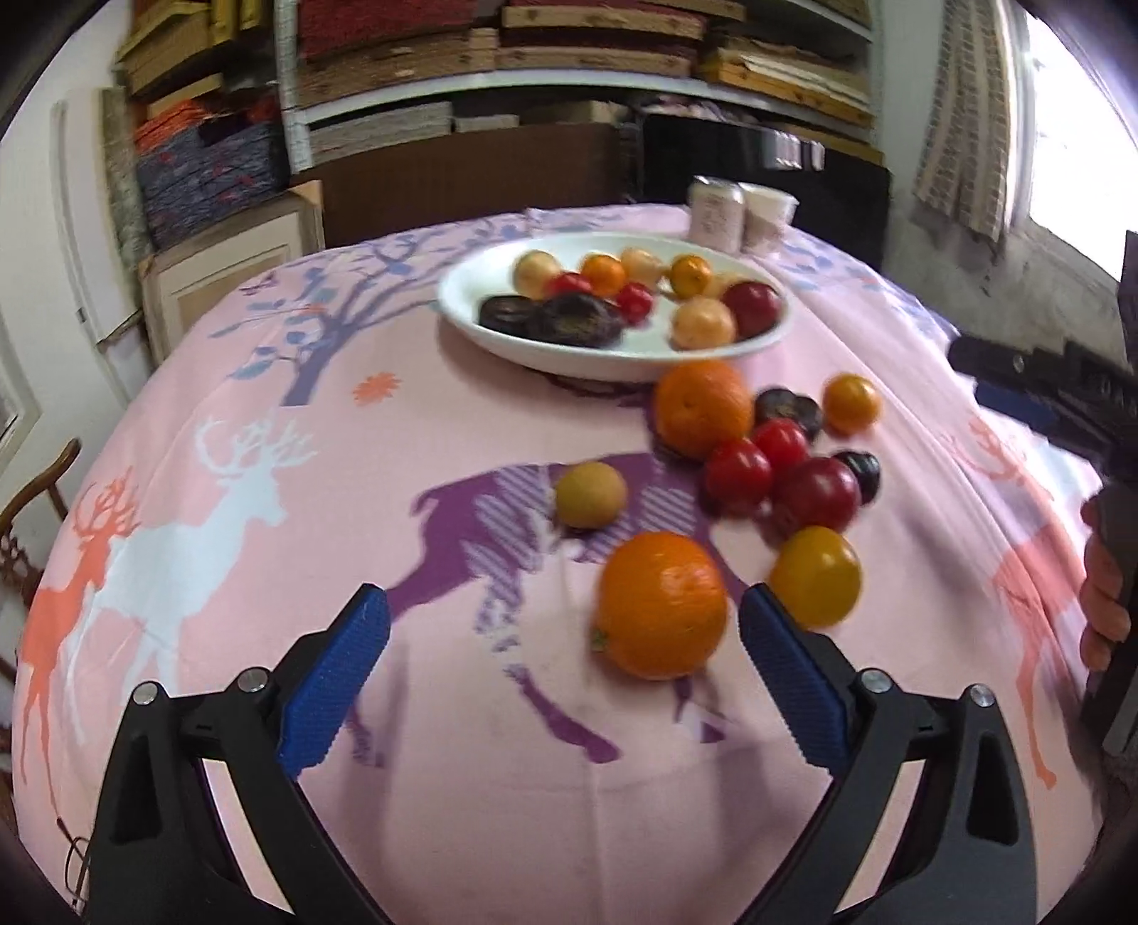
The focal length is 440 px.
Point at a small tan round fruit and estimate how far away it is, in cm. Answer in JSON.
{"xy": [590, 493], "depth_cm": 16.7}
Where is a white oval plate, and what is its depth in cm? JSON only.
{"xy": [604, 360], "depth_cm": 20.7}
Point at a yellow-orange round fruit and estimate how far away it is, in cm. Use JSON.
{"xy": [814, 575], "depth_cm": 12.6}
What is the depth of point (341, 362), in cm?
28.1
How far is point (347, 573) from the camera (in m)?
0.162
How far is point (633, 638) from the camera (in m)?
0.116
